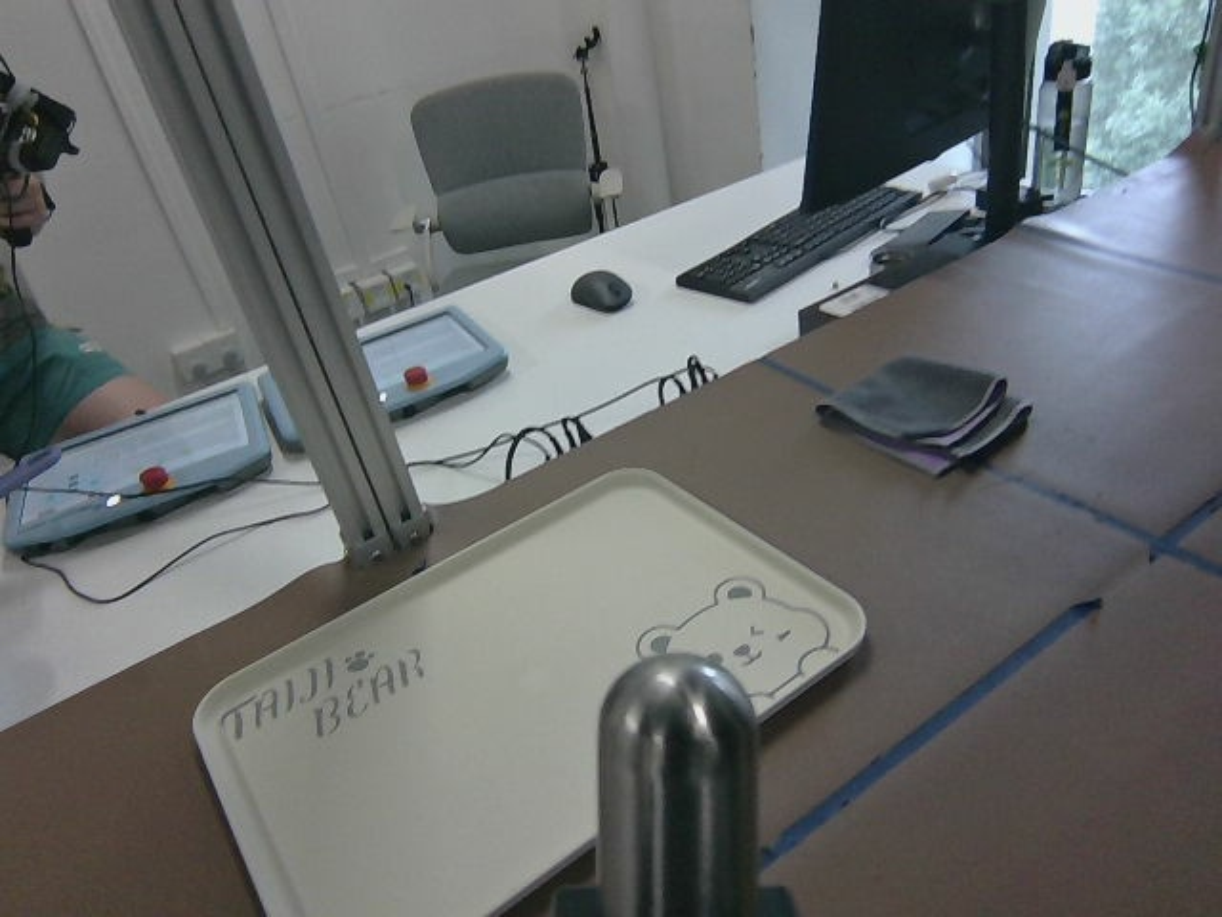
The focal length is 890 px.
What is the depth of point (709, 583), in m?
0.619
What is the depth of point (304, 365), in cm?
60.1
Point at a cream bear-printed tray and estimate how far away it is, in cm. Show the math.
Location: (401, 763)
Opposite edges: (244, 857), (793, 559)
Apparent size = √((793 - 244)² + (857 - 559)²) = 625 px
True size ≈ 38.5 cm
Distance = focal length · true size / apparent size = 890 · 38.5 / 625 = 54.8 cm
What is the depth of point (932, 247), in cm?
117.4
